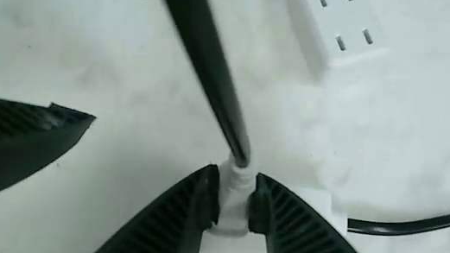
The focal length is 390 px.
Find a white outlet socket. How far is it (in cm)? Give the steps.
Position in the image: (334, 15)
Opposite edges: (294, 30), (368, 0)
Size in the image = √((368 − 294)² + (30 − 0)²) = 80 px
Real size ≈ 3.4 cm
Depth = focal length × real size ÷ size in the image = 390 × 3.4 ÷ 80 = 16.6 cm
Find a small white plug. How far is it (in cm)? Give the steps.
Position in the image: (234, 208)
Opposite edges: (218, 193), (250, 198)
Size in the image = √((250 − 218)² + (198 − 193)²) = 32 px
Real size ≈ 1.0 cm
Depth = focal length × real size ÷ size in the image = 390 × 1.0 ÷ 32 = 12.2 cm
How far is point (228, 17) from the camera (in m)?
0.171
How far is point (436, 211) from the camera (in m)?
0.154
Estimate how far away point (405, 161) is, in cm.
15.9
